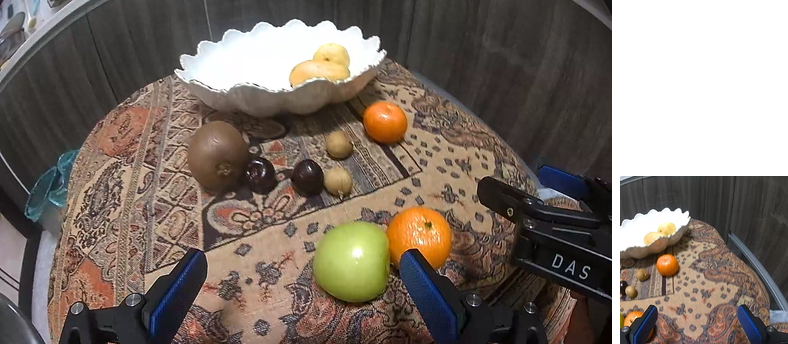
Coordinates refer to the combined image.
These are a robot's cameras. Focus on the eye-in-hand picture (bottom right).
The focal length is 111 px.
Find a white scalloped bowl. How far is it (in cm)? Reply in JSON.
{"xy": [636, 251], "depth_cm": 21.1}
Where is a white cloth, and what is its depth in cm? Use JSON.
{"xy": [785, 320], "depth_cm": 15.1}
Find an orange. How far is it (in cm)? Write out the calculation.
Location: (667, 264)
Opposite edges: (657, 270), (677, 260)
Span in the image = sqrt((677 - 657)^2 + (270 - 260)^2) = 22 px
Actual span ≈ 4.5 cm
Depth = focal length * actual span / span in the image = 111 * 4.5 / 22 = 22.7 cm
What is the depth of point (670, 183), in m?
0.541
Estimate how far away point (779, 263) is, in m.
0.242
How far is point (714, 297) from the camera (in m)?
0.190
